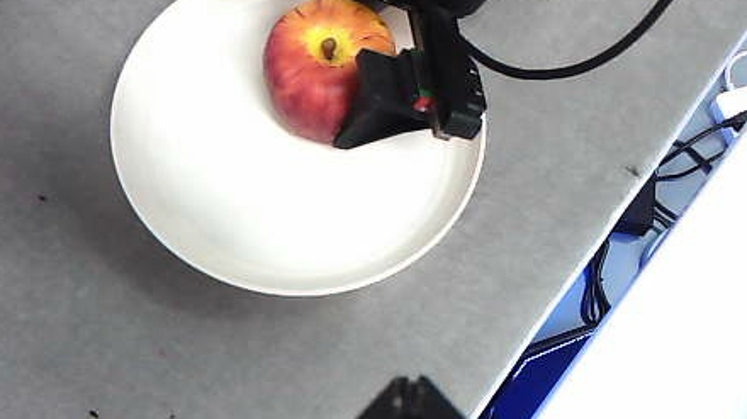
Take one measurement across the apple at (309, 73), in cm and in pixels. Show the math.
Real span ~ 7.4 cm
Opposite edges: (280, 116), (359, 4)
Apparent span = sqrt((359 - 280)**2 + (116 - 4)**2) = 137 px
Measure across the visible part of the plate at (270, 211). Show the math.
Real span ~ 19.9 cm
Opposite edges: (157, 18), (401, 268)
Apparent span = sqrt((401 - 157)**2 + (268 - 18)**2) = 349 px
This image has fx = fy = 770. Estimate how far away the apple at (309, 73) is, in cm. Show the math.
Distance from the camera = focal length * real span / apparent span = 770 * 7.4 / 137 = 41.6 cm
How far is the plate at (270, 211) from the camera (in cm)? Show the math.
Distance from the camera = focal length * real span / apparent span = 770 * 19.9 / 349 = 43.9 cm
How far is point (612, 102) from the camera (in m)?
0.462
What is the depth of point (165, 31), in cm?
43.6
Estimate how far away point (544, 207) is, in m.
0.438
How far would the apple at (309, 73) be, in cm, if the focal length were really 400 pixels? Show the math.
Distance from the camera = focal length * real span / apparent span = 400 * 7.4 / 137 = 21.6 cm
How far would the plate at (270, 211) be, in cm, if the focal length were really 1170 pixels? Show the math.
Distance from the camera = focal length * real span / apparent span = 1170 * 19.9 / 349 = 66.7 cm
